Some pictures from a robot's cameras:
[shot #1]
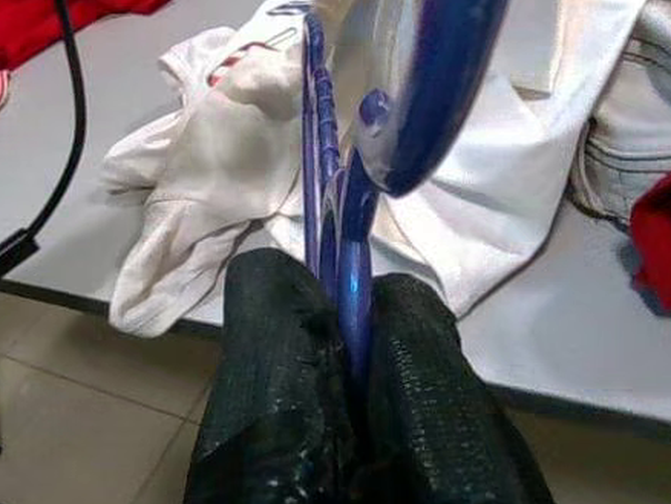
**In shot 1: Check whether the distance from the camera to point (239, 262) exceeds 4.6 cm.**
Yes

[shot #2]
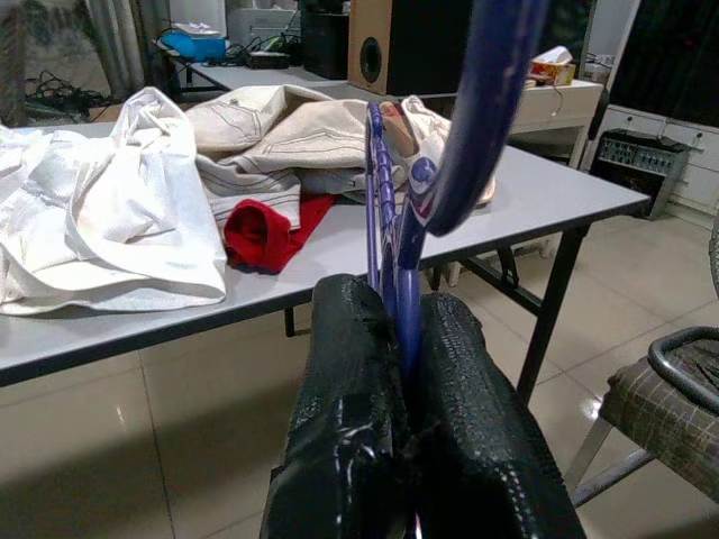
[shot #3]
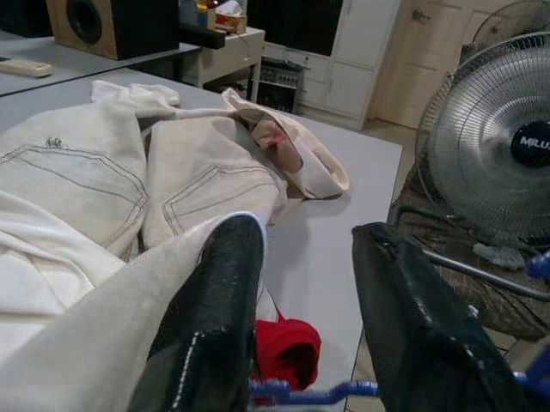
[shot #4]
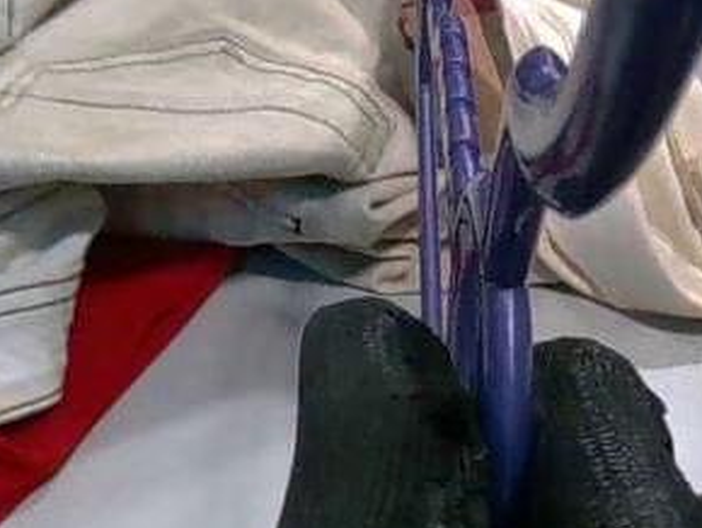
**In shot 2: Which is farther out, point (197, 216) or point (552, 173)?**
The farther one is point (552, 173).

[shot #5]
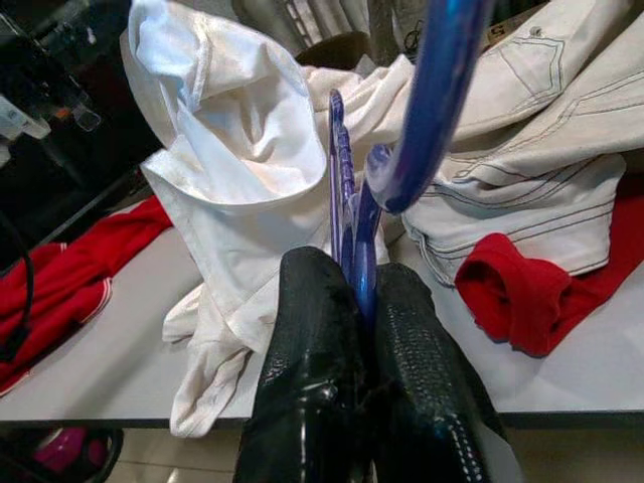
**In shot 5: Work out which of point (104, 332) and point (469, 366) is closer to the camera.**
point (469, 366)

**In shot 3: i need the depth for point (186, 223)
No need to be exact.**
Close to 32 cm.

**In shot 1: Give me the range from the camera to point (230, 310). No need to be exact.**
About 8 cm from the camera.

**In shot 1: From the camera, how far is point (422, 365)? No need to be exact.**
About 7 cm from the camera.

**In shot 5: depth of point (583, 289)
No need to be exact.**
Its depth is about 24 cm.

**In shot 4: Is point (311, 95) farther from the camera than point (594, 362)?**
Yes

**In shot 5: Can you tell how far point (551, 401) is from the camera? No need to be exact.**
About 21 cm from the camera.

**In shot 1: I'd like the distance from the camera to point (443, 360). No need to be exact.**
The camera is 7 cm from point (443, 360).

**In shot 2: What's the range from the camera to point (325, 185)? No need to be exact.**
It's roughly 55 cm from the lens.

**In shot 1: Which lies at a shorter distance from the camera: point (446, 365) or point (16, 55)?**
It's point (446, 365).

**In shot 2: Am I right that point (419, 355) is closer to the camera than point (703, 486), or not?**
Yes

